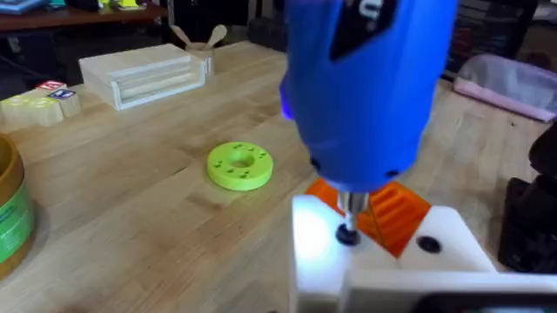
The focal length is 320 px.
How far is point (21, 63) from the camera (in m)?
1.295
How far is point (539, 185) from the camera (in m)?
0.384
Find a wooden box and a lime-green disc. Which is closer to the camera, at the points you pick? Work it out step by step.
Wooden box: pixel (143, 77), depth ≈ 57.1 cm
Lime-green disc: pixel (239, 165), depth ≈ 45.0 cm
Comparison: 45.0 < 57.1
Closer: lime-green disc
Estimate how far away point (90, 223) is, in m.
0.346
